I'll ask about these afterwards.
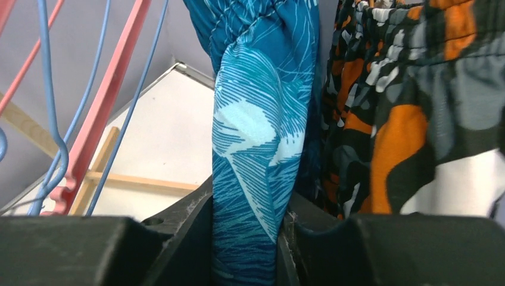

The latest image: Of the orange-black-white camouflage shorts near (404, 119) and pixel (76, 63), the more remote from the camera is pixel (76, 63).
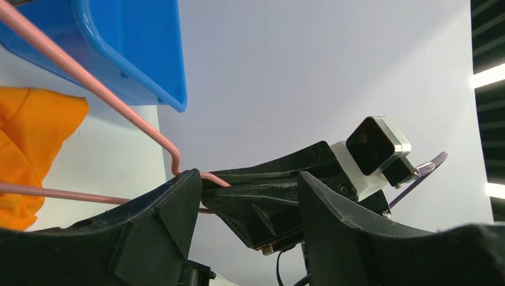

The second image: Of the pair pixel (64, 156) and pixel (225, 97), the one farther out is pixel (225, 97).
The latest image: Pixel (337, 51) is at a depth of 28.9 inches.
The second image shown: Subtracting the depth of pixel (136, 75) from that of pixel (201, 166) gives 15.9 inches.
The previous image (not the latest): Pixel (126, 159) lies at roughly 23.3 inches from the camera.
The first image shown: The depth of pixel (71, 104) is 23.0 inches.
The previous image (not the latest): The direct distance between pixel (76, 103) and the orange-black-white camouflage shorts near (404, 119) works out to 26.9 inches.
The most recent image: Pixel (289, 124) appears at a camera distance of 28.7 inches.
